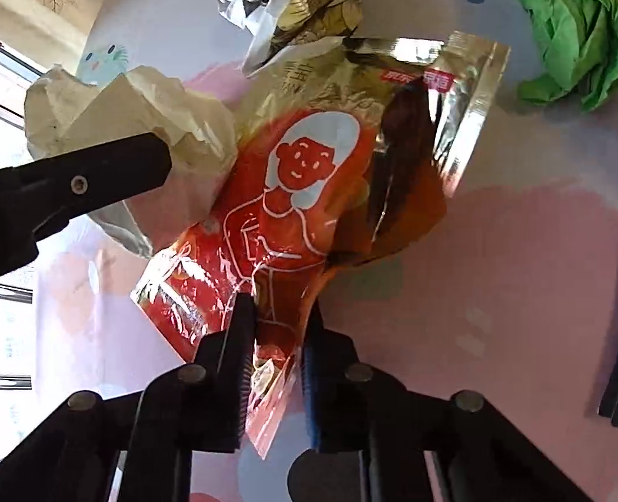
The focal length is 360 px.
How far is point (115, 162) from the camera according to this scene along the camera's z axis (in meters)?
0.085

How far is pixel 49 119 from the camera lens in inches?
3.39

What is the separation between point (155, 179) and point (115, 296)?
0.284 feet

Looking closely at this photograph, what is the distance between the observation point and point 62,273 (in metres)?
0.176

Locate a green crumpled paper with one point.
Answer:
(575,13)

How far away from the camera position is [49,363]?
0.171 meters

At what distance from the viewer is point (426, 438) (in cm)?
6.9

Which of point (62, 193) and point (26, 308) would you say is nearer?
point (62, 193)

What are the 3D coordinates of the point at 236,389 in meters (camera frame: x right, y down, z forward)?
(-0.015, 0.031, 0.076)

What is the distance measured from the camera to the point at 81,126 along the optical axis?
0.089m

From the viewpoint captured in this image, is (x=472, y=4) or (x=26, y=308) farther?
(x=26, y=308)

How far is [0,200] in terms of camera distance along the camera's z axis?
0.202 ft

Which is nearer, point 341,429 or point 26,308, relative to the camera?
point 341,429

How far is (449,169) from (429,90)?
0.80 inches

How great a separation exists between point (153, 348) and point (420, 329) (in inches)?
4.14

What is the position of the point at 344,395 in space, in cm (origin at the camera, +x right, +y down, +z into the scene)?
(0.8, 3.2, 7.6)

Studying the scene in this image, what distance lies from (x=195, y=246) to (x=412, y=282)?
0.066m

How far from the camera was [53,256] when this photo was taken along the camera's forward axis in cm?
18.3
